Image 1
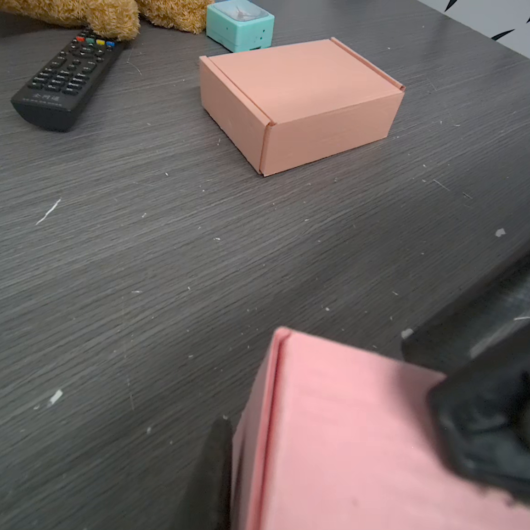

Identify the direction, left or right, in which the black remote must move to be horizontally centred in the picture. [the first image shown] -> right
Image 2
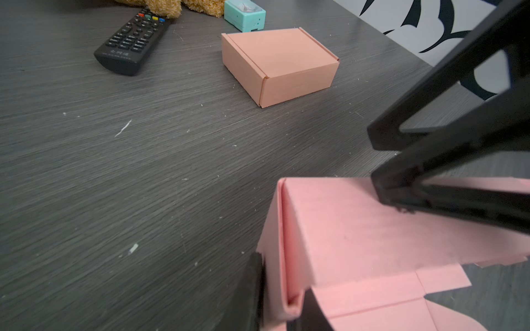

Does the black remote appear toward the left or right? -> left
